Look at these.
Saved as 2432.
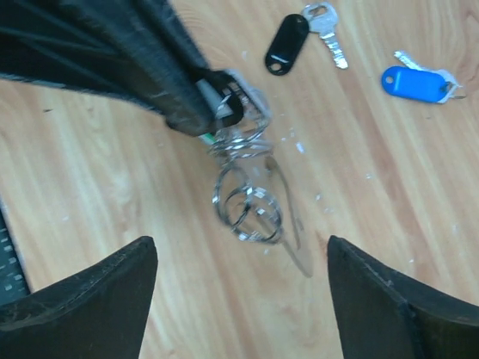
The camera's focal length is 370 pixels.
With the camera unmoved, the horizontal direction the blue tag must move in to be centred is left.
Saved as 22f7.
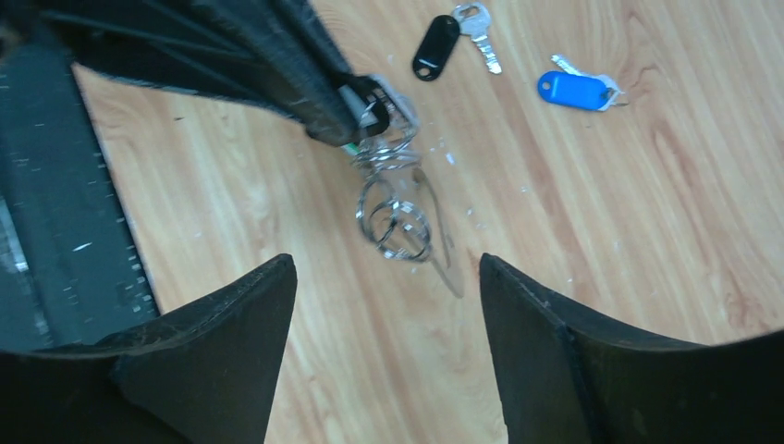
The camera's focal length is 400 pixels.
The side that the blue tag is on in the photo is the right.
